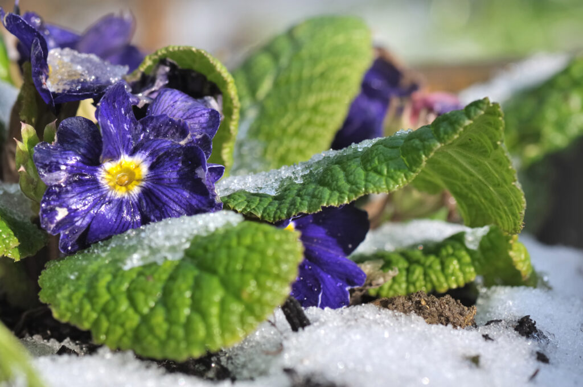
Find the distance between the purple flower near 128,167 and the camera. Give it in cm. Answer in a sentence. The purple flower near 128,167 lies at roughly 17.6 centimeters from the camera.
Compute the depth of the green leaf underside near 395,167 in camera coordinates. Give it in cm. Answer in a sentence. In camera coordinates, the green leaf underside near 395,167 has a depth of 16.6 centimeters.
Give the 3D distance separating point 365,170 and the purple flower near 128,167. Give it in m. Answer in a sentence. The 3D distance between point 365,170 and the purple flower near 128,167 comes to 0.050 meters.
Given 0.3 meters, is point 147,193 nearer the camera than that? Yes
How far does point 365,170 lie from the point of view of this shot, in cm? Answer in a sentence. Seen from the camera, point 365,170 lies at a depth of 17.0 centimeters.
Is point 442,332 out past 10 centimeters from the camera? Yes
